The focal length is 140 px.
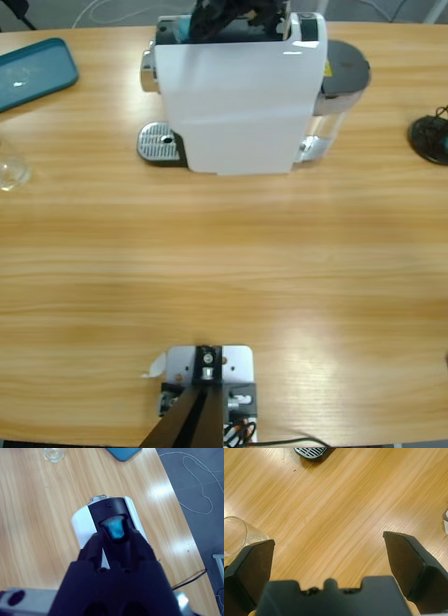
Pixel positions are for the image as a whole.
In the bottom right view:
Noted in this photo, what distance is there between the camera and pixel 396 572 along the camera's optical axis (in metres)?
0.100

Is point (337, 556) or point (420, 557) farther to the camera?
point (337, 556)

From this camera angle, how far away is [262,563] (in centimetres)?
9.5

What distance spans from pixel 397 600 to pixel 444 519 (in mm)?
330

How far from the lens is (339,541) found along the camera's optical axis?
1.010 ft

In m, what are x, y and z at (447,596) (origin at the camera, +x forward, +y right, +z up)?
(0.064, 0.051, -0.030)

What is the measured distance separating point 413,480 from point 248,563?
36.1 cm

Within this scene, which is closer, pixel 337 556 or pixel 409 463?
pixel 337 556

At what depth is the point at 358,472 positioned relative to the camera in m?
0.349

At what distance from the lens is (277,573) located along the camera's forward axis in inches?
11.79

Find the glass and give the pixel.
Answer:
(234, 536)

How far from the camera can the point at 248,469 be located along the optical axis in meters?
0.378

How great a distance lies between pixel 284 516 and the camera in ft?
1.097

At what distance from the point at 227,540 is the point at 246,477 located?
177mm

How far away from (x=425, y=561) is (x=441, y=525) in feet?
0.930

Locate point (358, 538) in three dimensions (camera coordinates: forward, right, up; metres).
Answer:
(0.306, 0.048, -0.015)

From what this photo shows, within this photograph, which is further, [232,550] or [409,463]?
[409,463]

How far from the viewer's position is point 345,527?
315mm
